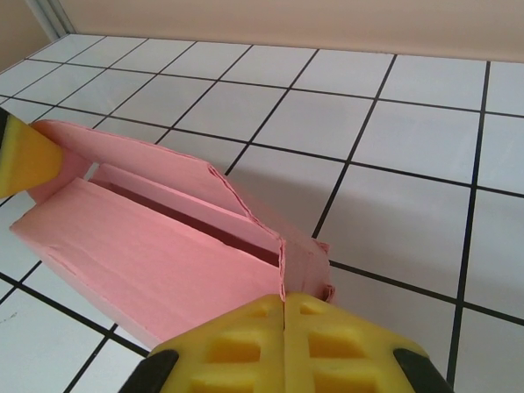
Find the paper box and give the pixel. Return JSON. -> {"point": [162, 248]}
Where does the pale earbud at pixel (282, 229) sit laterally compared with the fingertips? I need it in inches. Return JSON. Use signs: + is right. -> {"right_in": null}
